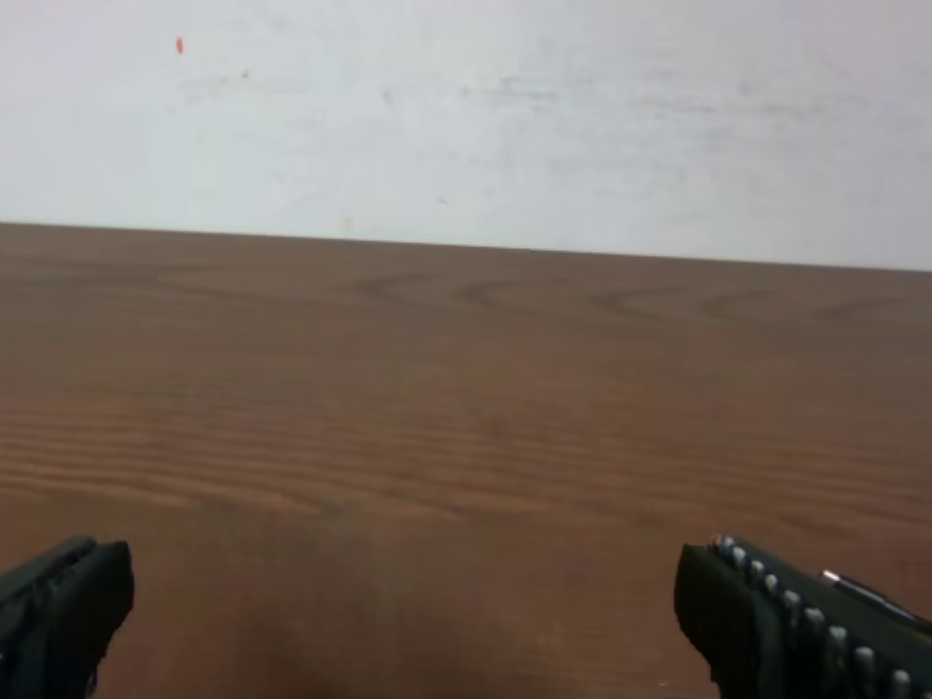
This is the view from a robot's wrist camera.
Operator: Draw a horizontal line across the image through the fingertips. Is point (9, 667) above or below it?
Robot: below
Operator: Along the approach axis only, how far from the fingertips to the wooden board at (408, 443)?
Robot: 23 centimeters
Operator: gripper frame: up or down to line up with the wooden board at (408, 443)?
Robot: down
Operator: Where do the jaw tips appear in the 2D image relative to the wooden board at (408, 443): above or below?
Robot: below
